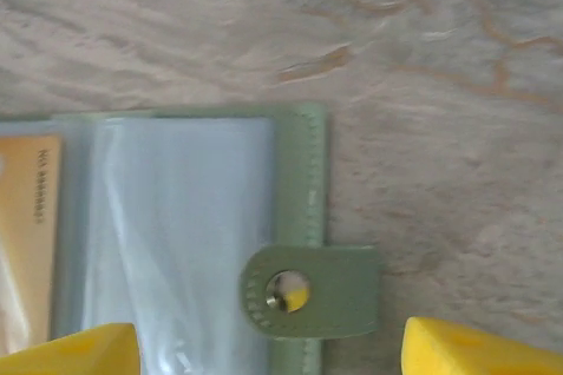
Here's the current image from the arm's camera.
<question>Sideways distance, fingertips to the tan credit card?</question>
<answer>Left by 9 centimetres.</answer>
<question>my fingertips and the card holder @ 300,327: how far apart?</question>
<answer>~2 centimetres.</answer>
